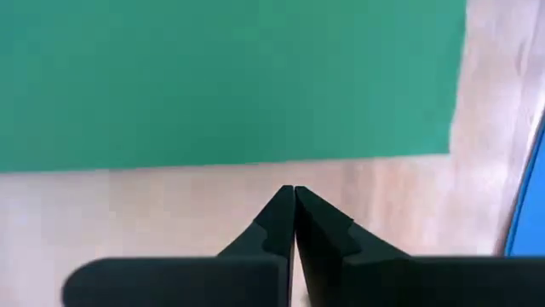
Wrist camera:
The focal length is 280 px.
[request] What is the distance between the camera and point [155, 263]?
A) 7 cm
B) 3 cm
[reply] B
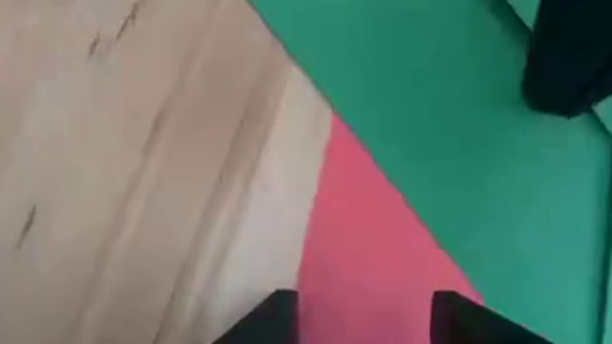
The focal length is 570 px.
[request] What is the distance between the camera and point [297, 234]?
A) 48 cm
B) 99 cm
C) 24 cm
D) 12 cm
[reply] D
